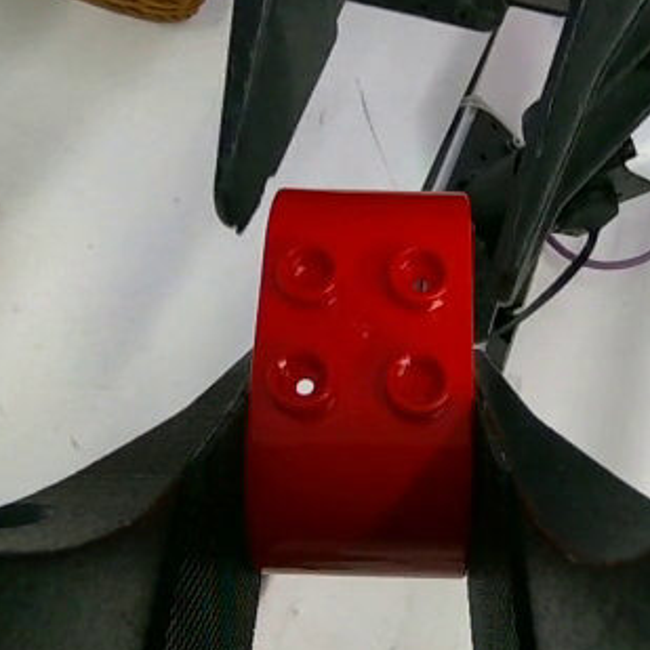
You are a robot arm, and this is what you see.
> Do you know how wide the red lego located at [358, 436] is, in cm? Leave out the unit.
3.0
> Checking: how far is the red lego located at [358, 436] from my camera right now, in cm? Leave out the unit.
11.0
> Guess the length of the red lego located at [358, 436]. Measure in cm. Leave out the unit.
5.4
